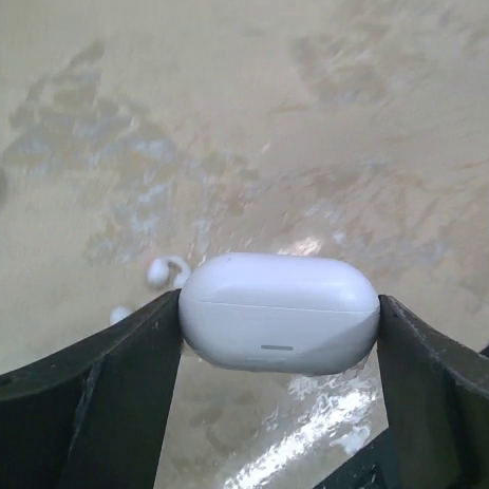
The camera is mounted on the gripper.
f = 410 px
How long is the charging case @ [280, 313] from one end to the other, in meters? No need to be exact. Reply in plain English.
Physically, the charging case @ [280, 313] is about 0.06 m in length.
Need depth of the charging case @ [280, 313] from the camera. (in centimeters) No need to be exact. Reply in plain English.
The charging case @ [280, 313] sits 13 cm from the camera.
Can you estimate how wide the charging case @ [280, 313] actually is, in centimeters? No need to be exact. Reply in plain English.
The true width of the charging case @ [280, 313] is 4 cm.
